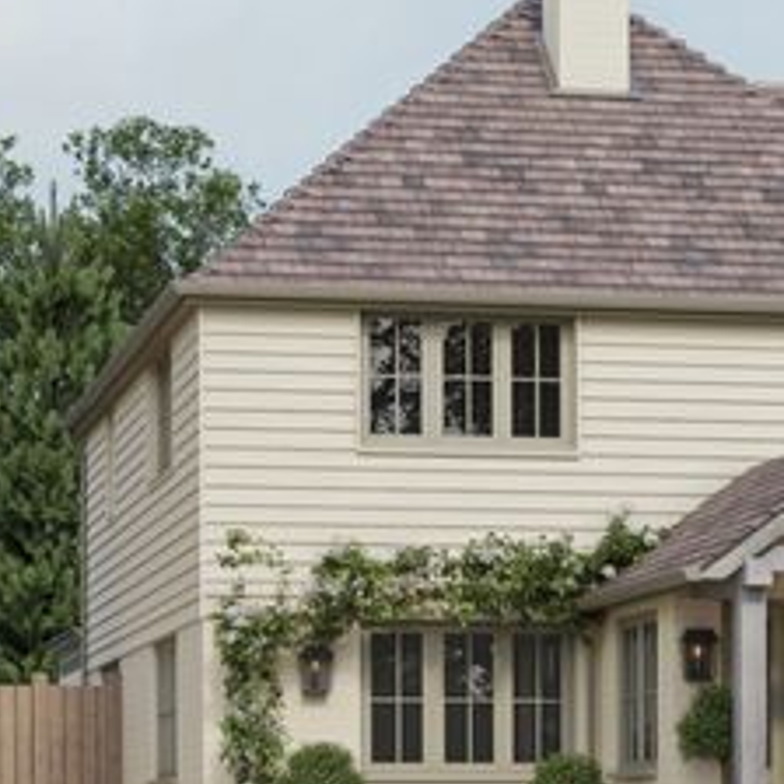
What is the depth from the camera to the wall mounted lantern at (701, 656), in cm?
1756.2
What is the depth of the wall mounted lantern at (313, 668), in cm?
1882.8
